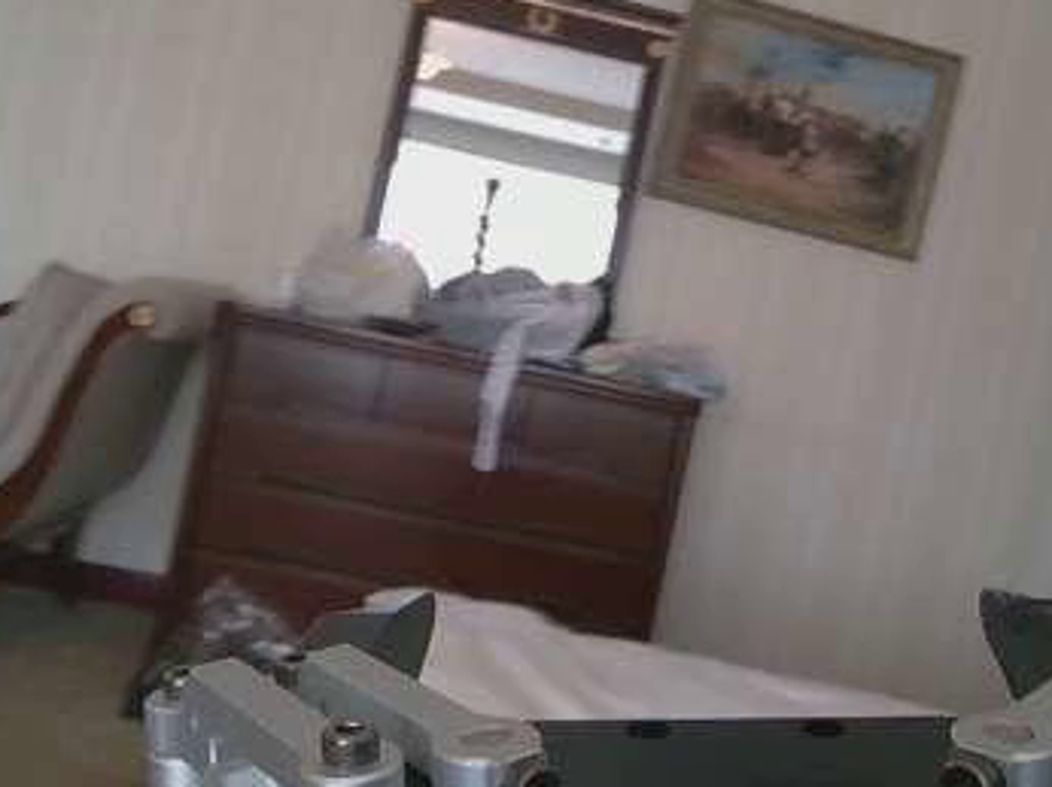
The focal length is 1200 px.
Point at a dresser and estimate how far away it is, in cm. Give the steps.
Location: (436, 460)
Opposite edges: (190, 473), (663, 559)
Size in pixels = √((663 - 190)² + (559 - 473)²) = 481 px
True size ≈ 114.4 cm
Depth = focal length × true size / size in pixels = 1200 × 114.4 / 481 = 285.4 cm
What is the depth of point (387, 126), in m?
3.248
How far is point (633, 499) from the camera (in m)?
2.930
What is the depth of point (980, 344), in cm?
351.5
